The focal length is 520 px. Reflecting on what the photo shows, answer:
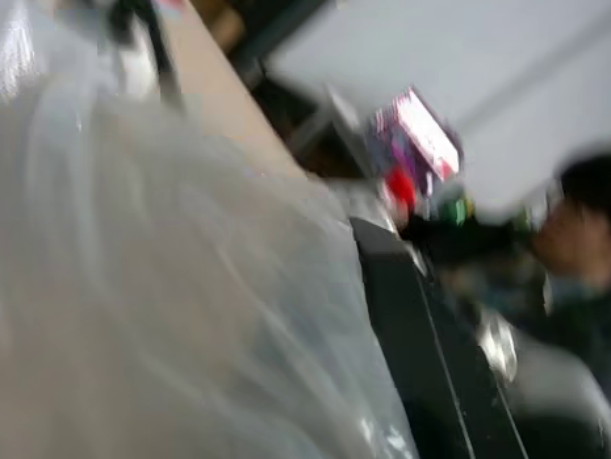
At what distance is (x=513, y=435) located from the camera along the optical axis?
63 mm

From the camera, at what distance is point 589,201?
3.054 feet

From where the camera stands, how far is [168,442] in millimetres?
77

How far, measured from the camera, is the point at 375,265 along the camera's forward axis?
0.072 m

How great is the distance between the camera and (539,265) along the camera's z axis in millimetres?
1016
